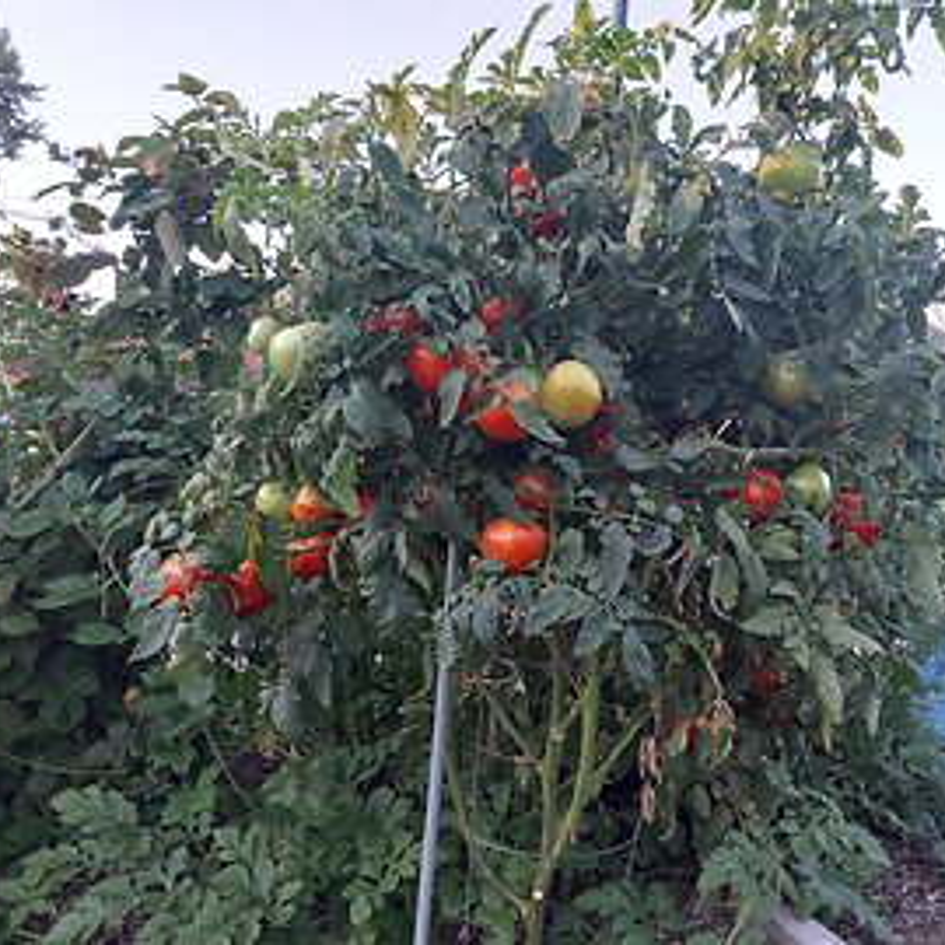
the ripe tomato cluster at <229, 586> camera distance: 4.4 feet
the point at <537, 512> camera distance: 4.2 feet
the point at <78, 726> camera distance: 6.2 feet
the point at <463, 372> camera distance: 3.9 feet
